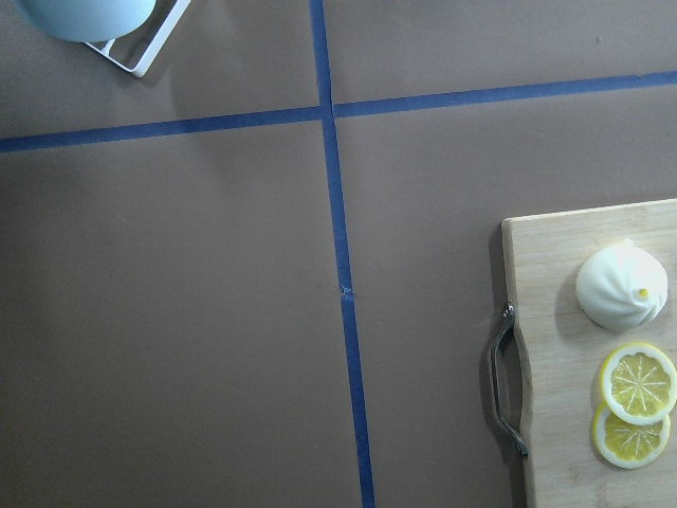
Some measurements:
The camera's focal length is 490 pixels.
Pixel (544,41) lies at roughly 364 millimetres from the camera.
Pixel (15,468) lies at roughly 370 millimetres from the camera.
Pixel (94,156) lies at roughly 360 millimetres from the camera.
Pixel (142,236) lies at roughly 364 millimetres from the camera.
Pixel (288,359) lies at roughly 372 millimetres from the camera.
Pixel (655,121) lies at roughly 369 millimetres from the camera.
